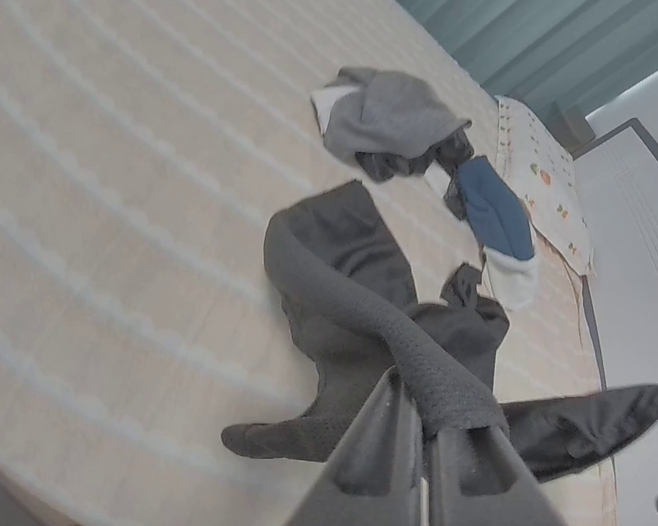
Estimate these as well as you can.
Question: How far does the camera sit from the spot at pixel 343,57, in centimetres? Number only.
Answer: 56.7

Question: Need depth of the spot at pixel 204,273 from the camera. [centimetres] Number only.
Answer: 30.7

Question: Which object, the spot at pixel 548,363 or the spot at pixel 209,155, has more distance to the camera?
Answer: spot at pixel 548,363

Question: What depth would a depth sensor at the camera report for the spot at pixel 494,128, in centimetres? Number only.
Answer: 91.4

